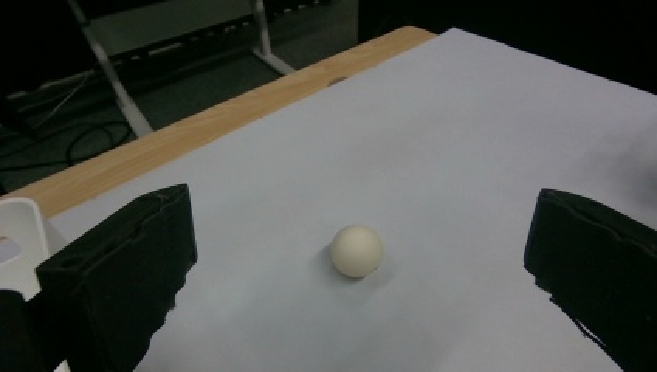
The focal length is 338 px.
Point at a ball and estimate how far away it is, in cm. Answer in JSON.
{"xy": [357, 252], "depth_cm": 24.5}
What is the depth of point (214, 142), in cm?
38.9
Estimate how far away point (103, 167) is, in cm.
39.6
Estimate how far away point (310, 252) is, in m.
0.284
